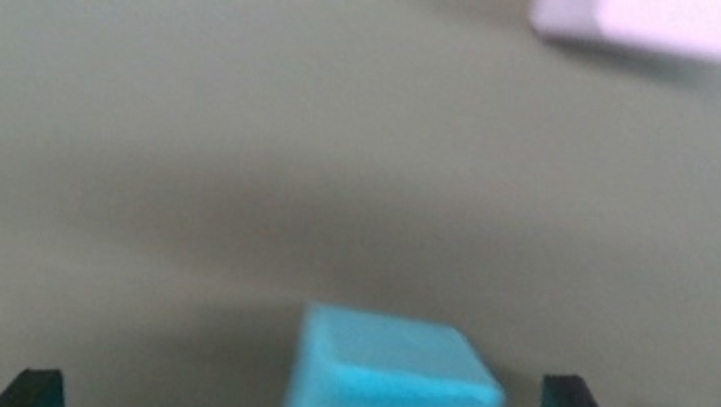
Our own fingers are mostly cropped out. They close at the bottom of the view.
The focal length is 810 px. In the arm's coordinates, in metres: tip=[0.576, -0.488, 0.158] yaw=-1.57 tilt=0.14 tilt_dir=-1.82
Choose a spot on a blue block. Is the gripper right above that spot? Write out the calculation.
Blue block: pixel (357, 357)
Where the gripper would land: (275, 192)
Gap right in the picture ≈ 0.026 m
Gap up in the picture ≈ -0.050 m
Picture right, in the arm's axes = (cos(yaw), sin(yaw)) = (cos(-1.57), sin(-1.57)) = (0.001, -1.000)
Picture up, in the arm's axes = (-sin(yaw), cos(yaw)) = (1.000, 0.001)
Move = gap right · picture right + gap up · picture up = 0.026 · (0.001, -1.000) + (-0.050) · (1.000, 0.001) = (-0.050, -0.026) m
Goal = tip + move = (0.576, -0.488) + (-0.050, -0.026) = (0.526, -0.514) m
Length of the move = √((-0.050)² + (-0.026)²) = 0.056 m
Lined up (within 0.02 m)? 0.056 ≥ 0.02, so no
